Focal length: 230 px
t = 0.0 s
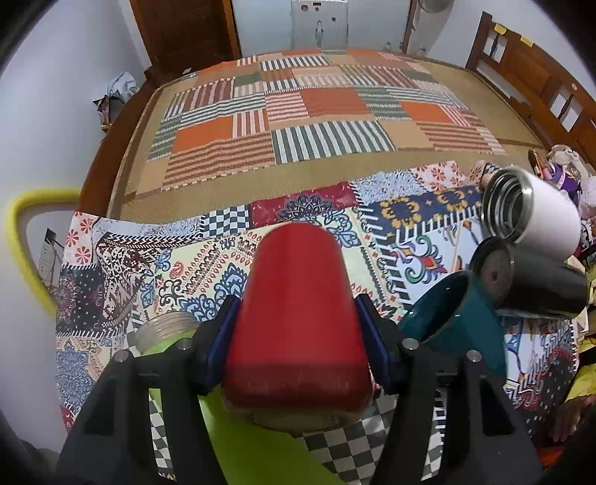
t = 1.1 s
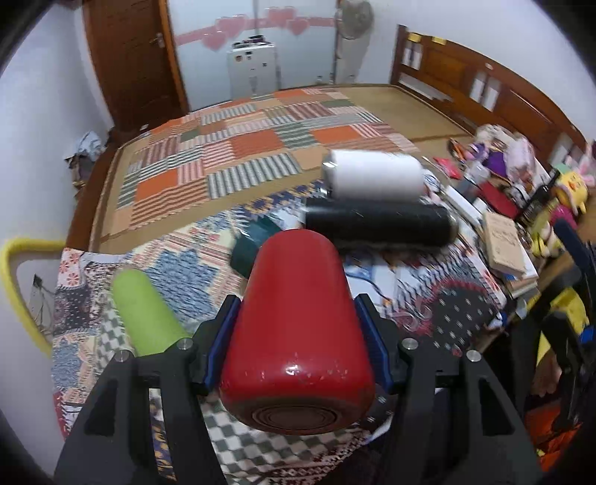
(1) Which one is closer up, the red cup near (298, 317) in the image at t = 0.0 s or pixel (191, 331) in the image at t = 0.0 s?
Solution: The red cup near (298, 317) in the image at t = 0.0 s.
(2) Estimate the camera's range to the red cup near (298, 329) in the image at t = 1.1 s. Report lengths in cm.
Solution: 7.3 cm.
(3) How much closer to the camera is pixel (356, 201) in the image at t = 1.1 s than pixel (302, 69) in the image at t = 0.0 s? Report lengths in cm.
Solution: 44.0 cm.
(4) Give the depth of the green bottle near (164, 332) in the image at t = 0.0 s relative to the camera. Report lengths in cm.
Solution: 11.3 cm.
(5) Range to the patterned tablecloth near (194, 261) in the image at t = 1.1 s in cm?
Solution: 29.0 cm.
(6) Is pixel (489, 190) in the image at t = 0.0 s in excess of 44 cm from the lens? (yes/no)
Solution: No.
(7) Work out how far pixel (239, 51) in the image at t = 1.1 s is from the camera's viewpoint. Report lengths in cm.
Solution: 116.2 cm.
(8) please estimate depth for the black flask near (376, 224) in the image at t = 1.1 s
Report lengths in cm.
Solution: 24.3 cm.
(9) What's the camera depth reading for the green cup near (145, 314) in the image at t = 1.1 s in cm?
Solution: 18.5 cm.
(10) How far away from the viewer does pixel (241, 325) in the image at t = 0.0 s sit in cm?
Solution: 9.0 cm.
